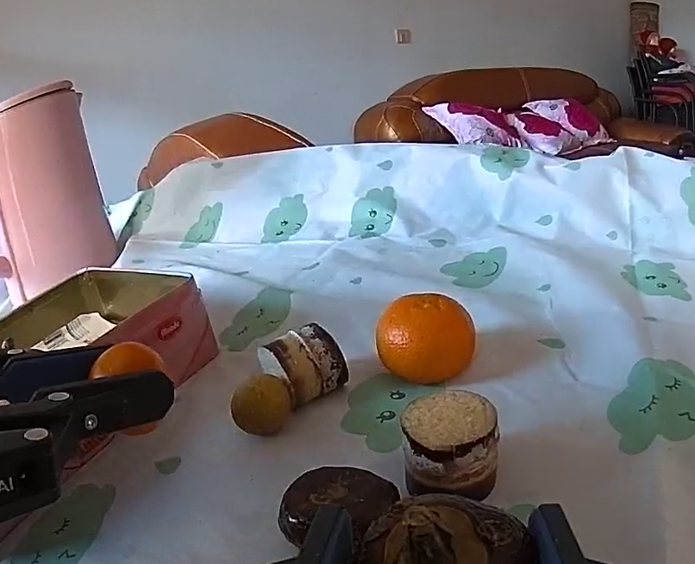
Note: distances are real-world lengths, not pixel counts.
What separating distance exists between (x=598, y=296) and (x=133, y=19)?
8.457ft

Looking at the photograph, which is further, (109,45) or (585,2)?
(585,2)

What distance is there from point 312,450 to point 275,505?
0.032 metres

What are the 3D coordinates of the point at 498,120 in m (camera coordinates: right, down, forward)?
(0.738, -0.850, 2.560)

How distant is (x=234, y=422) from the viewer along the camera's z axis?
0.781 feet

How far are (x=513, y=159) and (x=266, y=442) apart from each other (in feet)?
1.088

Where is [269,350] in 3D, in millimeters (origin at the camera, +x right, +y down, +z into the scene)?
(-35, 30, 233)

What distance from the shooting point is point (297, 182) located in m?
0.528

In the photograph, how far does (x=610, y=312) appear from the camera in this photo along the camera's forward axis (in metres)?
0.259

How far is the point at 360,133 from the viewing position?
2.831 metres

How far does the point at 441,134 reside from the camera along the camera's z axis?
257.2 cm

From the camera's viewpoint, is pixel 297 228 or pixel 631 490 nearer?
pixel 631 490

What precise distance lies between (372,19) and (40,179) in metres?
2.724

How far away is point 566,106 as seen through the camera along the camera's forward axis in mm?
2929

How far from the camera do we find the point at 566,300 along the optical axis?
28.9 centimetres

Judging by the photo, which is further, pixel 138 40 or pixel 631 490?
pixel 138 40

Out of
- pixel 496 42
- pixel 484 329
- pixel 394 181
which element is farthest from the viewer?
pixel 496 42

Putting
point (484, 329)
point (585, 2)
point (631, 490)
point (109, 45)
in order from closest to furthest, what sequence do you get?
point (631, 490), point (484, 329), point (109, 45), point (585, 2)

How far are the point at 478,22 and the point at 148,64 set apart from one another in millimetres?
2029

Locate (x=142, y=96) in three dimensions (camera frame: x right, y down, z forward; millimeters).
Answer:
(-991, -914, 2298)

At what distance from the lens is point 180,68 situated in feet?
7.717

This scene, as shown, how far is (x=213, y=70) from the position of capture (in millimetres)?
2435

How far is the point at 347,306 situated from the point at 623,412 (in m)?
0.182
